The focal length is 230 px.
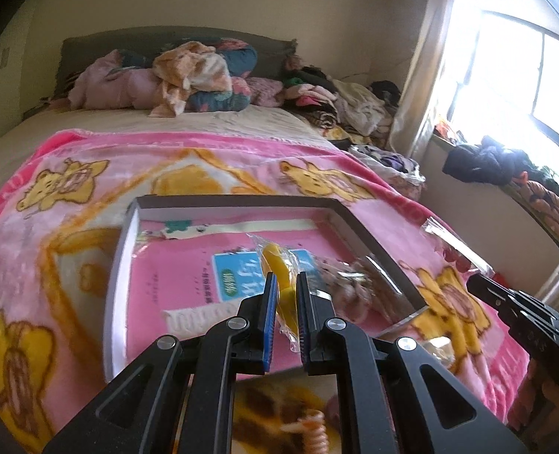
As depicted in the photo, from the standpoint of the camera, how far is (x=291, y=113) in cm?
145.0

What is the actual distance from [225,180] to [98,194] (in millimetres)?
234

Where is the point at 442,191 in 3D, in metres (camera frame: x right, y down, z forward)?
(1.217, -0.267, 1.377)

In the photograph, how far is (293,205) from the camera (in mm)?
343

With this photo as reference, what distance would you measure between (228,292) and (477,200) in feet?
5.433

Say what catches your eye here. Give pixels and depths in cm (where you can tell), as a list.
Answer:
- spiral hair tie (317, 441)
- blue card (234, 275): 23.5 cm
- open grey box (234, 201): 30.7 cm
- white comb (204, 315): 15.2 cm

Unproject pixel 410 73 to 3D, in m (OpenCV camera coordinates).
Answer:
(1.046, -1.234, 1.304)

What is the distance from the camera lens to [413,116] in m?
1.414

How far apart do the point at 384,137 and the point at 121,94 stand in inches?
70.82

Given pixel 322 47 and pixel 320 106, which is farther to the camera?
pixel 322 47

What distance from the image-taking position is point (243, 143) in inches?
23.75

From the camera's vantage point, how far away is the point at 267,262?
0.136 m

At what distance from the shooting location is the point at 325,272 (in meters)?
0.241

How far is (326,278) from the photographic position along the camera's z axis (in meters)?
0.234

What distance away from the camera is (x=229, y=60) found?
97.4 centimetres

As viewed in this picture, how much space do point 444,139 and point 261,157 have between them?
1710mm

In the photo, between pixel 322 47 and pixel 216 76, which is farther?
pixel 322 47

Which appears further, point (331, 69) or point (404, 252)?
point (331, 69)
